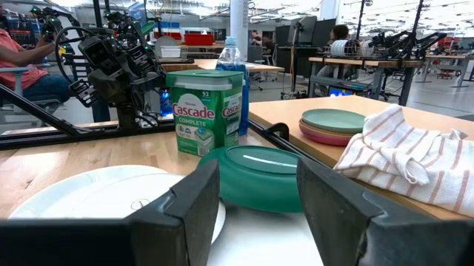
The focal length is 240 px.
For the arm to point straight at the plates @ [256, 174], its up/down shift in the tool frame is 13.3 cm down.
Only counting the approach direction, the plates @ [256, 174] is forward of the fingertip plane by 22.4 cm.
